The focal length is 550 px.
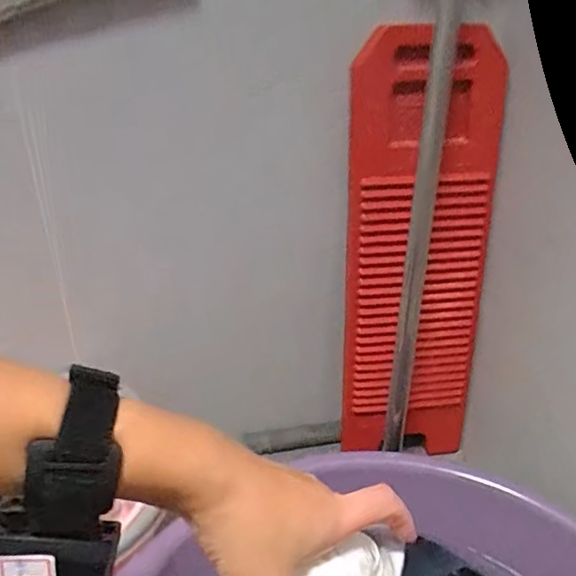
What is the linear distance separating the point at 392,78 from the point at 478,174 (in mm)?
175

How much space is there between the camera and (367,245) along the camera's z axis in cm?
71.1

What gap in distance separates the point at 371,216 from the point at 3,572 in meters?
0.557

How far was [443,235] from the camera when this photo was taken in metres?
0.729

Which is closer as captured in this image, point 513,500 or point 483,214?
point 513,500

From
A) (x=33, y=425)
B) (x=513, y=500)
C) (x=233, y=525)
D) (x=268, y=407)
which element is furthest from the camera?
(x=268, y=407)

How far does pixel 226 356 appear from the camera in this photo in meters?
0.883

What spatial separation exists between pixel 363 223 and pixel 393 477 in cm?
31.5

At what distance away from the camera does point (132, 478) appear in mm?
227

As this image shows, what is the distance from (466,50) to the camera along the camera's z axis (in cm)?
61.9

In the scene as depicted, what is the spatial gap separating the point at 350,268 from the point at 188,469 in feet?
1.710

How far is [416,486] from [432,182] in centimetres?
35.9

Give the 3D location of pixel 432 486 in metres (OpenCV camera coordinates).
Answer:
(0.173, 0.237, 0.652)

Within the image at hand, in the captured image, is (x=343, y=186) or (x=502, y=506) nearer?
(x=502, y=506)

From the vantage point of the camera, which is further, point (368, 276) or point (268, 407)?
point (268, 407)

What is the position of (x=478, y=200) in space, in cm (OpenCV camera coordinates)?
(24.8, -11.4, 71.5)

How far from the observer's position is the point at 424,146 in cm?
57.1

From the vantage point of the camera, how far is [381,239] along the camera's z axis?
70.7 centimetres

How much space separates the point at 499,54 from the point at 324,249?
32.9cm

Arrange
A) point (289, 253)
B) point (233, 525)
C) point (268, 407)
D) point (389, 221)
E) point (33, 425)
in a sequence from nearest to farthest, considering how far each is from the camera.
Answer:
point (33, 425) → point (233, 525) → point (389, 221) → point (289, 253) → point (268, 407)

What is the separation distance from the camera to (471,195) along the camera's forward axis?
0.709 meters

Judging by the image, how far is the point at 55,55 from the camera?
56.5 centimetres

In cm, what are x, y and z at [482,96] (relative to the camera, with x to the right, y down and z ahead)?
(23.5, -23.2, 66.2)
